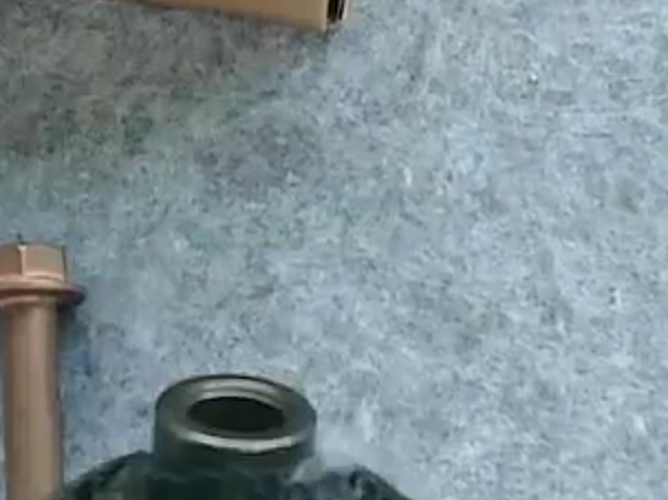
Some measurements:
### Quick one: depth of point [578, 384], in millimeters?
~183 millimeters.

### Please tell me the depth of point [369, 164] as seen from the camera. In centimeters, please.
~19.4 centimeters.

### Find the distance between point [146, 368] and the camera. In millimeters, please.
~180 millimeters.

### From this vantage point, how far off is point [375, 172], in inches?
~7.6 inches.

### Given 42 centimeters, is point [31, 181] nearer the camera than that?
Yes.

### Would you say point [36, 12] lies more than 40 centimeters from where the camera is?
No.

